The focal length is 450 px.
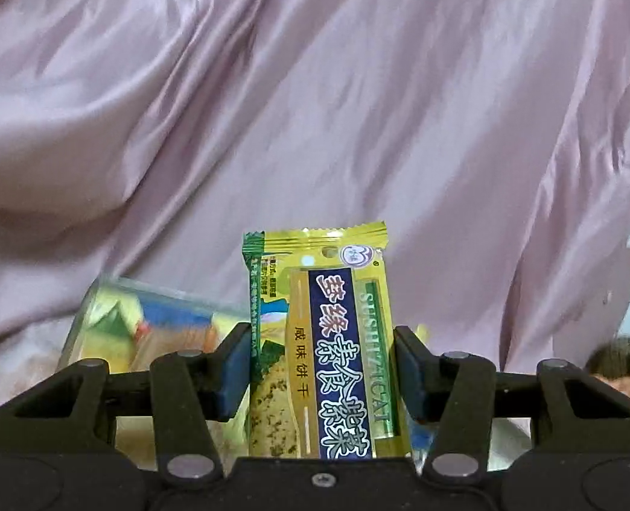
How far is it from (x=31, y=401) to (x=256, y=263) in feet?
0.314

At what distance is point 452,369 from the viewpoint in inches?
4.00

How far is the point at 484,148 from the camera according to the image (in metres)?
0.529

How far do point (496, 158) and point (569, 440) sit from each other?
21.71 inches

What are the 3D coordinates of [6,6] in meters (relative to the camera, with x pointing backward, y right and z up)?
(-0.281, -0.274, 0.213)

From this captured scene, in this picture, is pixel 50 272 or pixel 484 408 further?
pixel 50 272

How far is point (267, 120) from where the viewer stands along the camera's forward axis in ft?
1.668

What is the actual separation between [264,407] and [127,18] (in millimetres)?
364

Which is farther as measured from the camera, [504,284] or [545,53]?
[504,284]

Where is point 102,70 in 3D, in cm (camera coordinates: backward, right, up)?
(-30.5, -16.8, 14.2)

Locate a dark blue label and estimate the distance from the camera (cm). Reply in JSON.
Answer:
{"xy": [326, 349], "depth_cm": 14.0}

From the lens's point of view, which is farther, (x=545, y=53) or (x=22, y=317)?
(x=545, y=53)

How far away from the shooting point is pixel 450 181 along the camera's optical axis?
53.0cm

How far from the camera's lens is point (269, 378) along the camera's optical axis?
0.448ft

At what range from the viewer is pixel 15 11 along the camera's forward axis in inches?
11.32

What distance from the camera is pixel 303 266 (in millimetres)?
157

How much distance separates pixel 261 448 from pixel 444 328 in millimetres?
593

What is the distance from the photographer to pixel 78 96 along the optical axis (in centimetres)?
26.6
